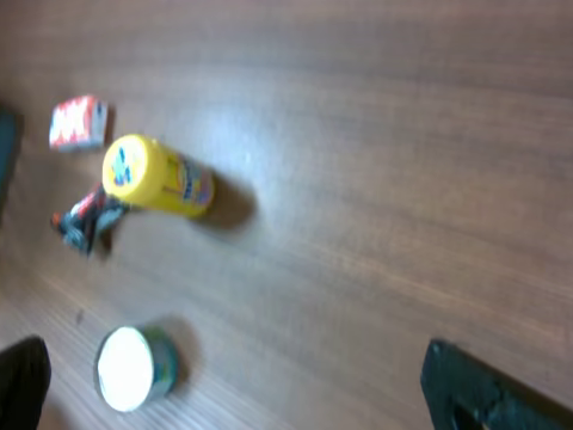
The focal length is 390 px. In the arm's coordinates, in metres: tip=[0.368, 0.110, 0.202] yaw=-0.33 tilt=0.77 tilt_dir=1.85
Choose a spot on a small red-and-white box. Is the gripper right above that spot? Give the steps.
Small red-and-white box: at (79, 117)
Where the gripper would land: (382, 310)
Offset right in the picture ≈ -0.321 m
Offset up in the picture ≈ 0.210 m
Picture right, in the arm's axes = (cos(yaw), sin(yaw)) = (cos(-0.33), sin(-0.33)) = (0.946, -0.324)
Picture up, in the arm's axes = (-sin(yaw), cos(yaw)) = (0.324, 0.946)
Move = offset right × picture right + offset up × picture up = -0.321 × (0.946, -0.324) + 0.210 × (0.324, 0.946) = (-0.236, 0.303) m
Goal = tip + move = (0.368, 0.110) + (-0.236, 0.303) = (0.132, 0.413) m
Distance to move = √((-0.236)² + 0.303²) = 0.384 m
Lined up (within 0.02 m)? 0.384 ≥ 0.02, so no
